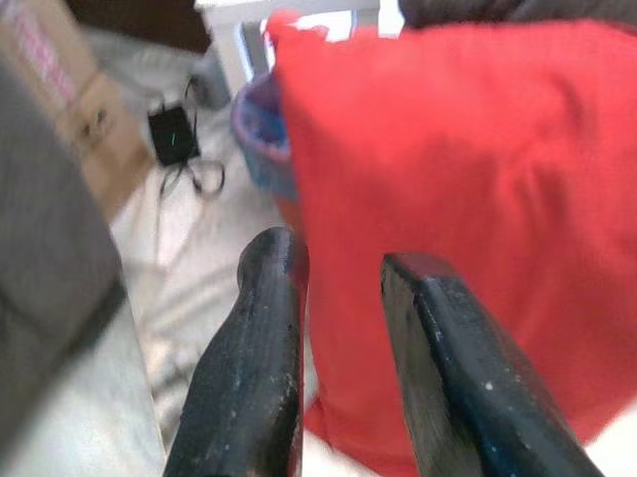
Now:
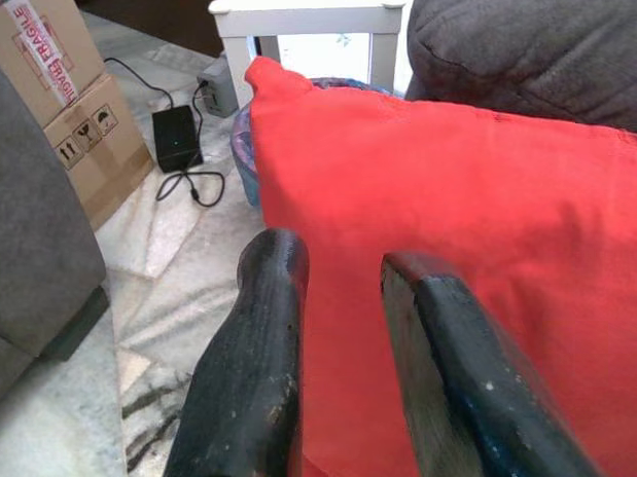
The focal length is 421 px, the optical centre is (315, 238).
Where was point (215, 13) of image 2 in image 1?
[201, 9]
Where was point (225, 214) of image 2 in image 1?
[229, 201]
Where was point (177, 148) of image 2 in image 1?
[175, 143]
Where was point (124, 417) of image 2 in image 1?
[154, 397]
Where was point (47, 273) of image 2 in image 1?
[69, 264]
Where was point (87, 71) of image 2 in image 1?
[84, 73]
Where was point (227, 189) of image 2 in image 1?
[228, 178]
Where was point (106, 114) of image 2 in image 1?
[104, 114]
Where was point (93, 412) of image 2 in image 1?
[123, 395]
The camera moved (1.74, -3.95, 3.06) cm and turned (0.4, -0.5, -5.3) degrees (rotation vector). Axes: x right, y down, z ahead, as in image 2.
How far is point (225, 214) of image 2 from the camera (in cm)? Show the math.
Match in image 1: (229, 201)
Lens distortion: small
With the camera's turn undone = (229, 201) rotated by (-0.4, 0.5, 5.3) degrees = (237, 196)
Disparity in y = 196 - 214 = -18 px
Pixels from centre = 196 - 238 = -42 px
Depth = (focal length * move down - pixels from centre * move ahead) / disparity = (421 * (-3.95) - (-42) * 3.06) / (-18) = (-1662.95 - (-128.52)) / (-18) = -1534.43 / (-18) = 85.2 cm
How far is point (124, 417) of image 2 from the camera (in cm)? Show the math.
Match in image 1: (154, 397)
Lens distortion: small
With the camera's turn undone = (154, 397) rotated by (-0.4, 0.5, 5.3) degrees = (144, 384)
Disparity in y = 384 - 417 = -33 px
Pixels from centre = 384 - 238 = 146 px
Depth = (focal length * move down - pixels from centre * move ahead) / disparity = (421 * (-3.95) - 146 * 3.06) / (-33) = (-1662.95 - 446.76) / (-33) = -2109.71 / (-33) = 63.9 cm
